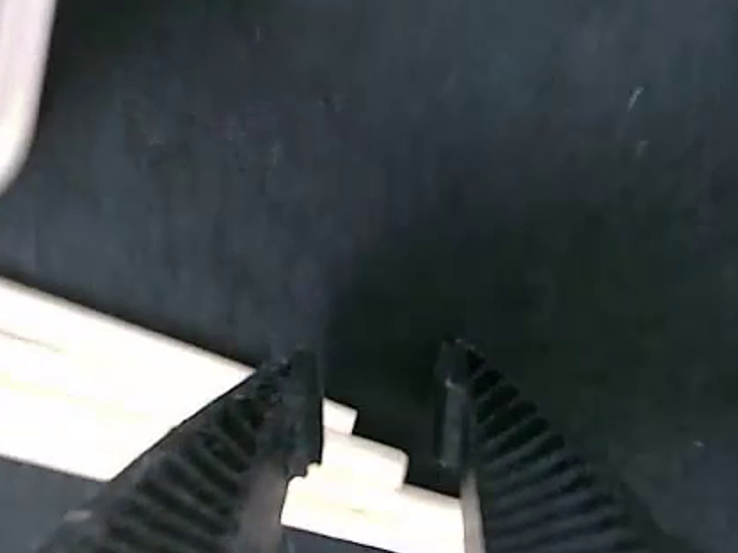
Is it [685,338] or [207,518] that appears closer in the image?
[207,518]

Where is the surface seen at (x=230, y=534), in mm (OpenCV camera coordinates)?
(-16, 30, 94)

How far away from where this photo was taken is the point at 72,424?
0.132m

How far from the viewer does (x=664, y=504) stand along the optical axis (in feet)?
0.425

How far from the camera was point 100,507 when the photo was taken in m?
0.095

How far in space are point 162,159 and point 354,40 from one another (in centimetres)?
3.3

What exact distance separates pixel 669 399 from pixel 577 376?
0.58 inches

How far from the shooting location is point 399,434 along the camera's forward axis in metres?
0.129

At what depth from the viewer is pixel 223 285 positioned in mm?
125

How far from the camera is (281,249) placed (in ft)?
0.402

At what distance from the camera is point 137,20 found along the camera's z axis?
115mm

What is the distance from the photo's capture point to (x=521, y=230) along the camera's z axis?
0.391ft

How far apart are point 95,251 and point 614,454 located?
0.286 feet

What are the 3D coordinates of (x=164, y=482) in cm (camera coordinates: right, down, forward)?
(-2.5, 2.5, 9.8)

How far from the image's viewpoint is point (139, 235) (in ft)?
0.405

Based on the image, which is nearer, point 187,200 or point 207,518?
point 207,518

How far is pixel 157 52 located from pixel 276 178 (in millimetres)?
25

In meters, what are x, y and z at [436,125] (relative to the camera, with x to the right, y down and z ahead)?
(0.010, -0.022, 0.116)

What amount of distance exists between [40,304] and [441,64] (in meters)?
0.072

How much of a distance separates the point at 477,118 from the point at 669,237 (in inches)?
1.31

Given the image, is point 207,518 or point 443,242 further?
point 443,242
